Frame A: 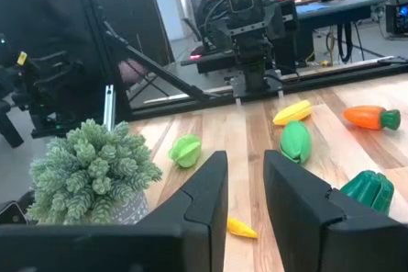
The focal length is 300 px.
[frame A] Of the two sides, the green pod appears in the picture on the right.
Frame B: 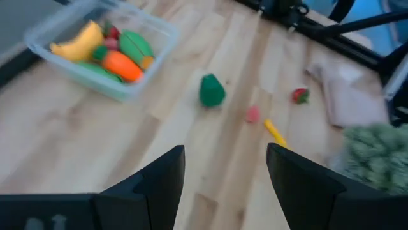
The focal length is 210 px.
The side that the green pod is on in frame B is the left.
